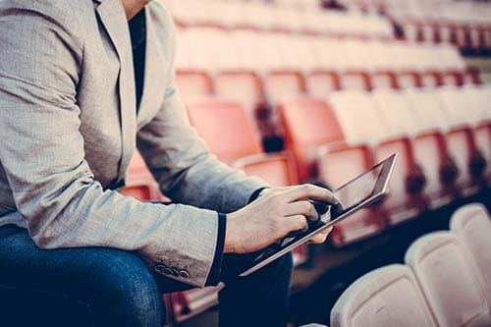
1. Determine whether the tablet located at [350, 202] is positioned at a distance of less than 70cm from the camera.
nope
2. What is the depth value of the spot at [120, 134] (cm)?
I'd estimate 115.7cm.
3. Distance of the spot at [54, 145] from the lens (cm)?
About 103.0cm from the camera.
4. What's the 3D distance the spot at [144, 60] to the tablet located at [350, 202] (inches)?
Roughly 15.3in in a straight line.
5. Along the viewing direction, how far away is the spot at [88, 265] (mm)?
That's 1025mm.
